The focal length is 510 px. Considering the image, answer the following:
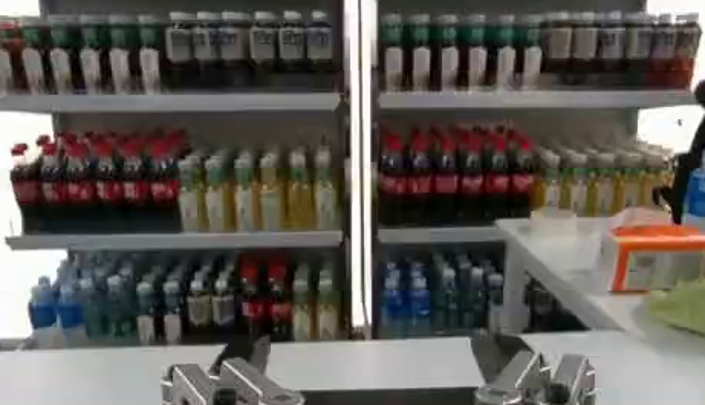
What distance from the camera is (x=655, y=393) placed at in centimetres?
51.7

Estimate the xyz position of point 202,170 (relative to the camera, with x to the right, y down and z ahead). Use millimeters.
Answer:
(-409, -85, 1397)

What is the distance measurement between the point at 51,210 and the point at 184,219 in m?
0.356

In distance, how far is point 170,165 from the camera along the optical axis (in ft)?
4.467

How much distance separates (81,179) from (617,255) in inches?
49.98

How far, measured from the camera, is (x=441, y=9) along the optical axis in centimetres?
161.4

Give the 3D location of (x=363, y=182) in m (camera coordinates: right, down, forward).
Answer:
(0.026, -0.046, 1.234)

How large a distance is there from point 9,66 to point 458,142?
1.183 meters

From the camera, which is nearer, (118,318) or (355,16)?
(355,16)

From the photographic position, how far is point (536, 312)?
1440 mm

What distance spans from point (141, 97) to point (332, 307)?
744 mm

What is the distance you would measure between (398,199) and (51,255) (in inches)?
58.55

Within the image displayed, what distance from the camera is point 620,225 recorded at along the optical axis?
2.725 feet

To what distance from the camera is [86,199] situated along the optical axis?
134.7 centimetres

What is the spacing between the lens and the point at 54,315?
1.404 m

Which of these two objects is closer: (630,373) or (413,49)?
(630,373)

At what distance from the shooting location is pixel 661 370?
561mm

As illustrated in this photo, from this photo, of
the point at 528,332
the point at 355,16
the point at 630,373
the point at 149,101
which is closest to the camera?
the point at 630,373

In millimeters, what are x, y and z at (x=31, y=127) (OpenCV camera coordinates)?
(-1198, -276, 1919)

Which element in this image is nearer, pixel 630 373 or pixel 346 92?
pixel 630 373

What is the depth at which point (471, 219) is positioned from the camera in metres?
1.404

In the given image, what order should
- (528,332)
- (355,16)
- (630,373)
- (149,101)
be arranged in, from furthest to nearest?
1. (528,332)
2. (149,101)
3. (355,16)
4. (630,373)

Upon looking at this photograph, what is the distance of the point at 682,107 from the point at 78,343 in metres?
1.859
